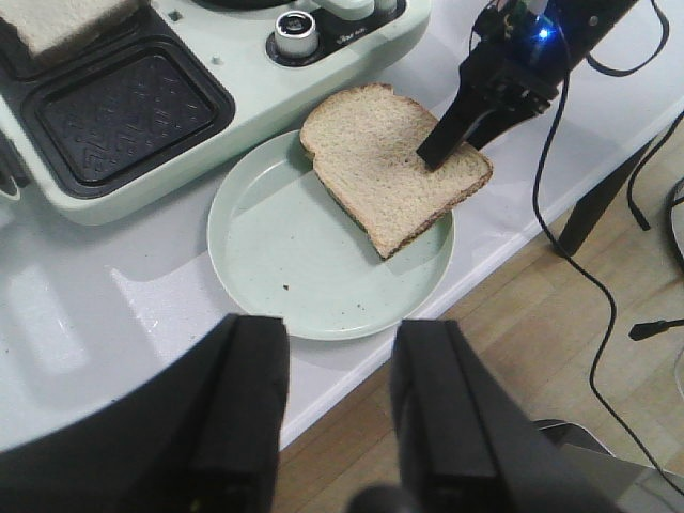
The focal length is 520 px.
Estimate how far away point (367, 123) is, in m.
0.42
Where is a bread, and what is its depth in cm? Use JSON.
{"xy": [361, 136], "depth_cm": 42.1}
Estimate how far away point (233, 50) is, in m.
0.43
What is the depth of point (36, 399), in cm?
35.5
